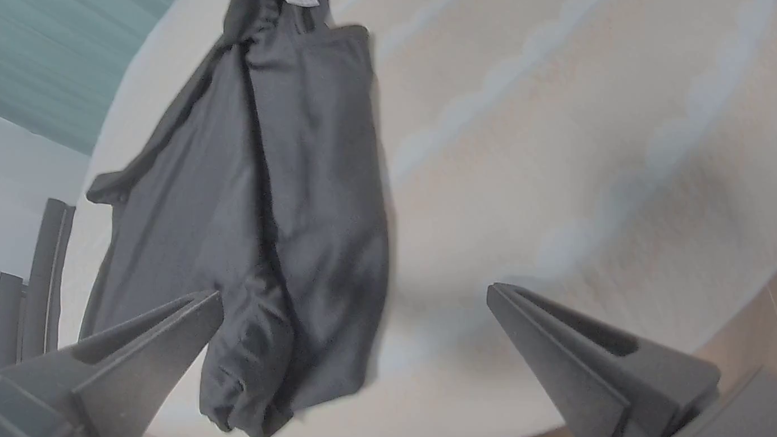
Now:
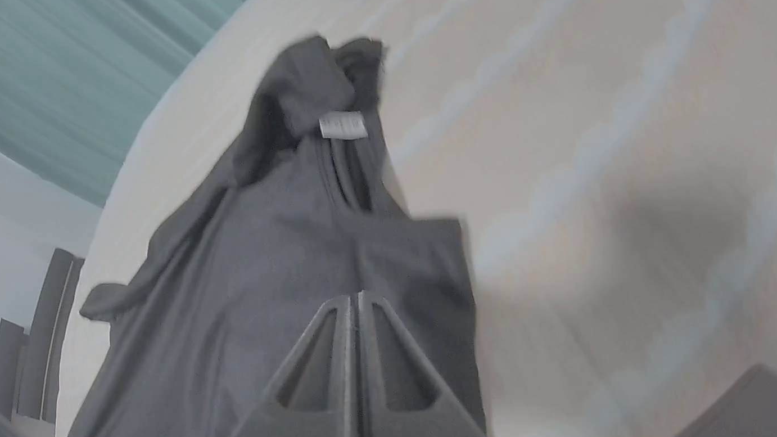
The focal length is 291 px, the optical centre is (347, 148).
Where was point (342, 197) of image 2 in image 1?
[297, 36]
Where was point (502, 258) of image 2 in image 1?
[391, 48]
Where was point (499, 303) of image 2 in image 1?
[387, 71]
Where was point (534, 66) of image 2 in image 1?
out of view
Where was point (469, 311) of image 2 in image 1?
[367, 75]
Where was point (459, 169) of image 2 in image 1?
[372, 10]
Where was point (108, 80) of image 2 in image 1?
[92, 26]
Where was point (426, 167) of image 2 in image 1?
[353, 14]
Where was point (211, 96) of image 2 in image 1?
[199, 18]
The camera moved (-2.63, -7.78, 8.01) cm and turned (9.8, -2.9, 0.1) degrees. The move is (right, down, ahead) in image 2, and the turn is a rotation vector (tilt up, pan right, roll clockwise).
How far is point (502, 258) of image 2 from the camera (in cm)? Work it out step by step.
In image 1: (391, 48)
Lens distortion: too large to triangulate
Depth ≈ 10.7 cm
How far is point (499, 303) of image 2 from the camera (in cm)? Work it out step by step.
In image 1: (387, 71)
Lens distortion: too large to triangulate
Depth ≈ 9.8 cm
